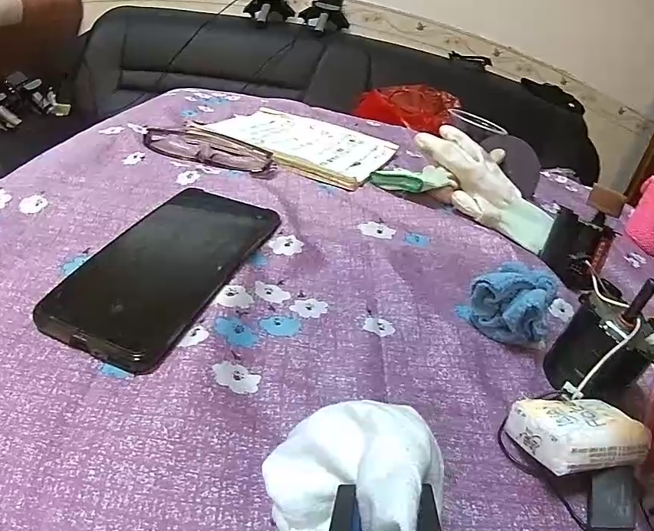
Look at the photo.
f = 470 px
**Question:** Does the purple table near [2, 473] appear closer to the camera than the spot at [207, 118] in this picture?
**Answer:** Yes.

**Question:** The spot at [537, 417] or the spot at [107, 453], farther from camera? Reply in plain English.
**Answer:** Seen from the camera, of the spot at [537, 417] and the spot at [107, 453] the further one is the spot at [537, 417].

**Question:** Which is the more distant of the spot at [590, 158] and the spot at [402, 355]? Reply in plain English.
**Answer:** Between the spot at [590, 158] and the spot at [402, 355], the one lying at greater depth is the spot at [590, 158].

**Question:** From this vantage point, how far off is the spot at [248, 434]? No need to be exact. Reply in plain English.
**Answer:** Looking through the camera, the spot at [248, 434] is about 176 mm away.

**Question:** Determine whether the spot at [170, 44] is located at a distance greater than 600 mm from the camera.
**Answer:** Yes.

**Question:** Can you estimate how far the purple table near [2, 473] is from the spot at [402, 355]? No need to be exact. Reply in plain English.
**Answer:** A string stretched from the spot at [402, 355] to the purple table near [2, 473] would measure 197 mm.

